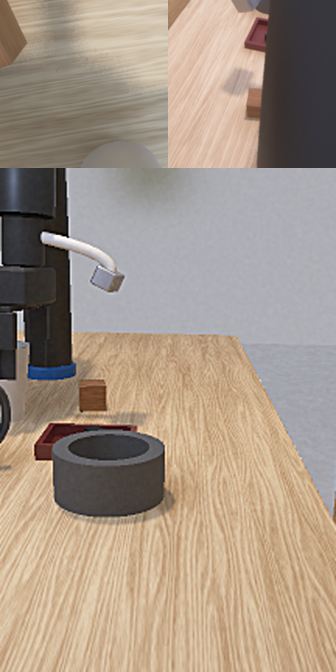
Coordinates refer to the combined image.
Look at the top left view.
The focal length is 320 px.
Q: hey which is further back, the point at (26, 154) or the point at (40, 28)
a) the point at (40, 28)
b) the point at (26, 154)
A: b) the point at (26, 154)
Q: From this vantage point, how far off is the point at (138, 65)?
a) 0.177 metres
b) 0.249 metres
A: a) 0.177 metres
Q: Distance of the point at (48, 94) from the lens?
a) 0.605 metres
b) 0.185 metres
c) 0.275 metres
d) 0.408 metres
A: b) 0.185 metres
